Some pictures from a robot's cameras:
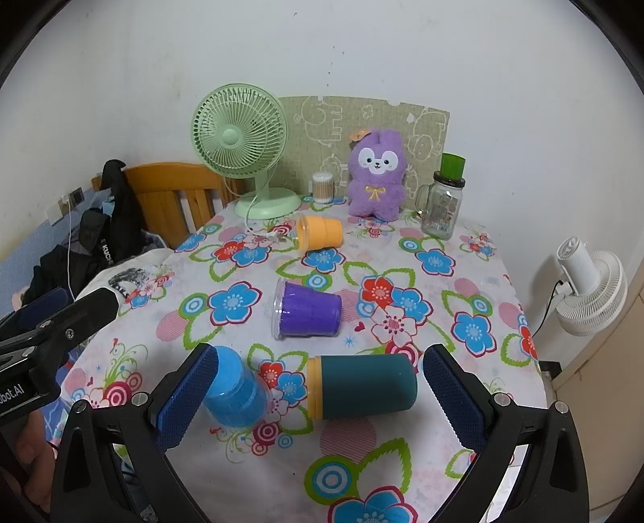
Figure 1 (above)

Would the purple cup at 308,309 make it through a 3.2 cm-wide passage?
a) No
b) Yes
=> a
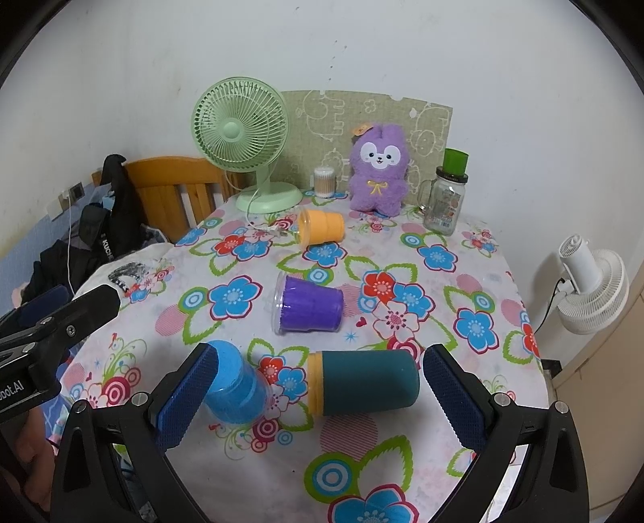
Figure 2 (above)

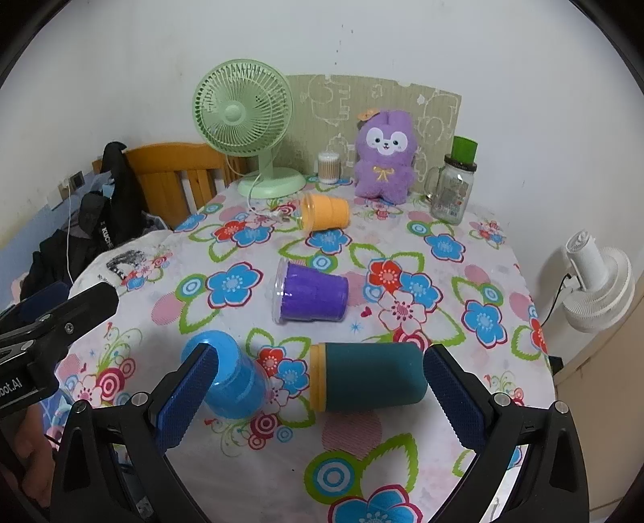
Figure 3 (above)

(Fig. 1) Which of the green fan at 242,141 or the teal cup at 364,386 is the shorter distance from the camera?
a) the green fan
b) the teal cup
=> b
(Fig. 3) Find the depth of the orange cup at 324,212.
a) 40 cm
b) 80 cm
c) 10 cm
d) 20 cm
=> a
